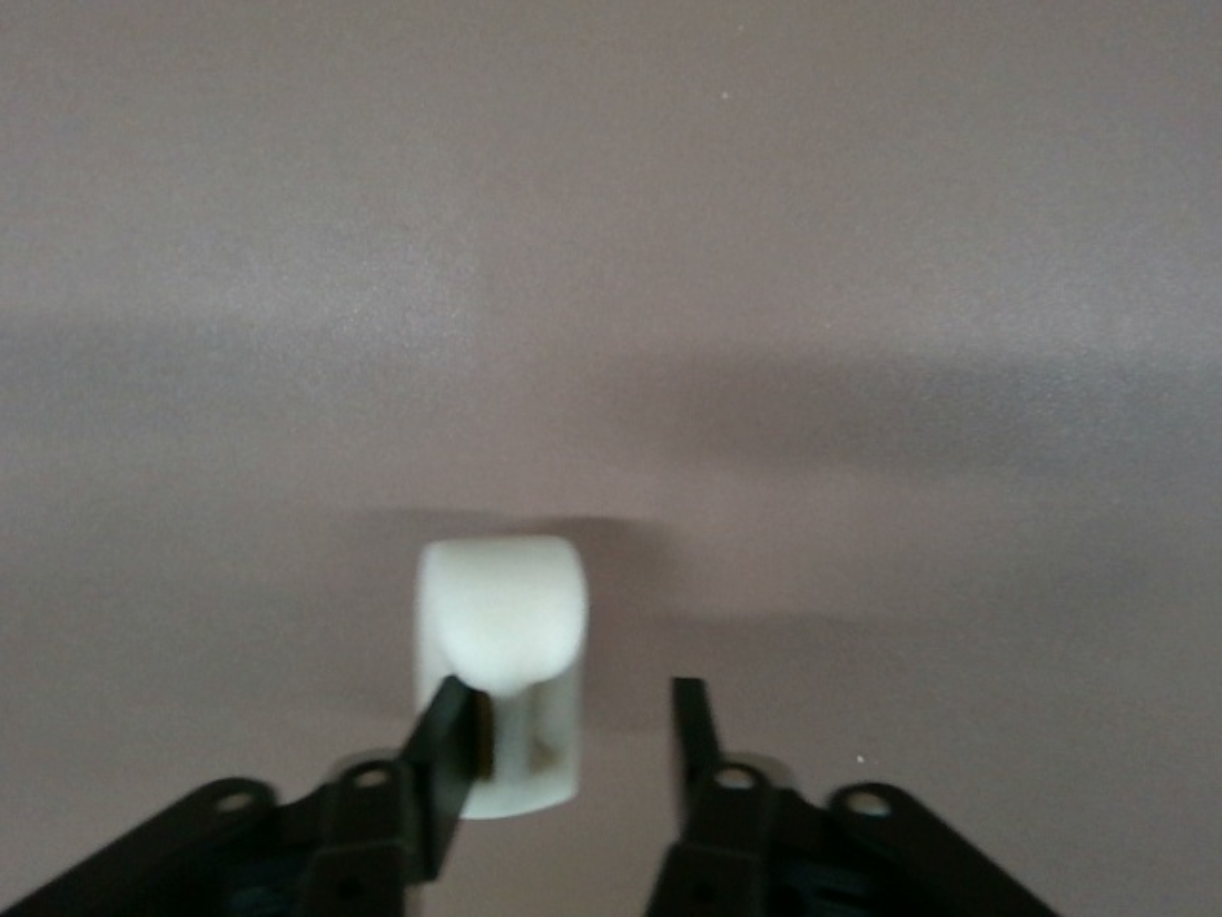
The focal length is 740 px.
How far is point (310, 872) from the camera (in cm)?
8.9
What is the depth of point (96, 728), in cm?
20.6
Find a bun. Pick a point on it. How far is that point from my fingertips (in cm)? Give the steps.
Where the fingertips would meet: at (570, 746), depth ≈ 16.4 cm
Bun: at (501, 612), depth ≈ 14.5 cm
Forward = object depth - fingertip depth = 14.5 - 16.4 = -1.9 cm
Right of the fingertips ≈ -1.2 cm
Down from the fingertips ≈ -3.4 cm
Total distance = √(forward² + right² + down²) = √((-1.9)² + (-1.2)² + (-3.4)²) = 4.1 cm
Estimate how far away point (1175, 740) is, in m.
0.20
